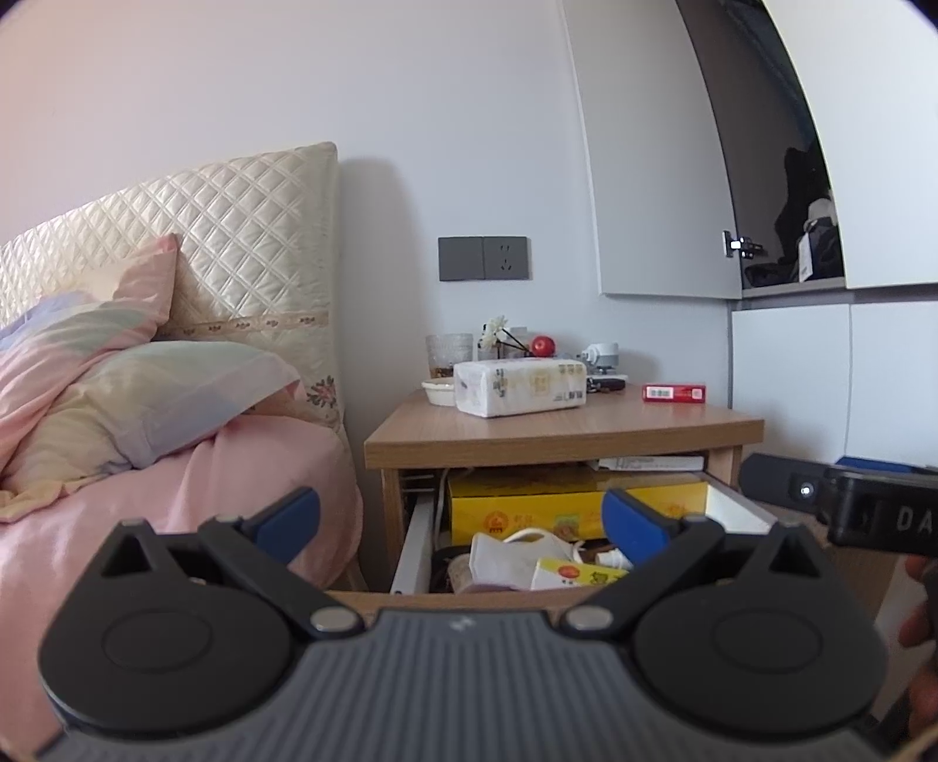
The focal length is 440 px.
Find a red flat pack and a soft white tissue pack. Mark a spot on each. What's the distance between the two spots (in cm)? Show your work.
Red flat pack: pixel (673, 393), depth: about 50.9 cm
Soft white tissue pack: pixel (520, 387), depth: about 46.8 cm
Gap in the image plane: about 20.5 cm
Depth gap = 50.9 - 46.8 = 4.1 cm
Distance = sqrt(gap in the image plane^2 + depth gap^2) = sqrt(20.5^2 + 4.1^2) = 20.9 cm
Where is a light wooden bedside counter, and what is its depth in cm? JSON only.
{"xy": [563, 437], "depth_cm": 37.0}
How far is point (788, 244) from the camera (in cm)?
75.8
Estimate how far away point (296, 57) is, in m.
0.713
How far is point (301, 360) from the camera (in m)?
0.664
